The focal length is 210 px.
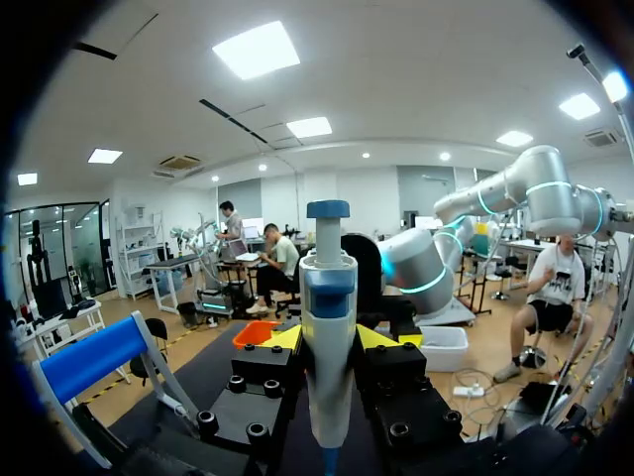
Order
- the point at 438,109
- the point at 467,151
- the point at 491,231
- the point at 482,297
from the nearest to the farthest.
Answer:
the point at 482,297
the point at 438,109
the point at 491,231
the point at 467,151

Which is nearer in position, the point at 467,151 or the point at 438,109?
the point at 438,109

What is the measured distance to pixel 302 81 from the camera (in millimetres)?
1655

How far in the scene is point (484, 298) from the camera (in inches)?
94.67

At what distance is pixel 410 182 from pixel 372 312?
18.180 feet

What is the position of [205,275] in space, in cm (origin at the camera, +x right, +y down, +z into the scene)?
(-175.3, 39.9, 267.2)

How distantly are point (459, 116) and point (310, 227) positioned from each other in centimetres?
435.0

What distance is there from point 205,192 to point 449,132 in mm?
6422

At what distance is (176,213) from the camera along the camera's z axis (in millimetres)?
4374

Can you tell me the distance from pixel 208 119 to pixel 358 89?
6.155 ft

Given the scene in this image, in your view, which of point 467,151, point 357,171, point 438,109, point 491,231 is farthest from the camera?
point 357,171

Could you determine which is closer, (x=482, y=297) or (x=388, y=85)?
(x=388, y=85)

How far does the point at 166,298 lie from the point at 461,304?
4684 millimetres

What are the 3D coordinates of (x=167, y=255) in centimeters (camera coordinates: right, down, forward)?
(-382.8, 18.5, 402.1)

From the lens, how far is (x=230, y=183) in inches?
225.02

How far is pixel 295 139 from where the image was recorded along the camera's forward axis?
3.304 meters

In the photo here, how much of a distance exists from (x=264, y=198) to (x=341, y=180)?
2201 mm

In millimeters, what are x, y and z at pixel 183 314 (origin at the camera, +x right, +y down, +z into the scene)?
(-1788, 841, 2095)

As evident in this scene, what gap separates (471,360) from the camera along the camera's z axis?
4.210 feet

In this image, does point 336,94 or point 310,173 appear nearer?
point 336,94

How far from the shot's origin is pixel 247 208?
18.792 ft

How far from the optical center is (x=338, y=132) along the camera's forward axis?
10.282 ft

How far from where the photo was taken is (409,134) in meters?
3.134
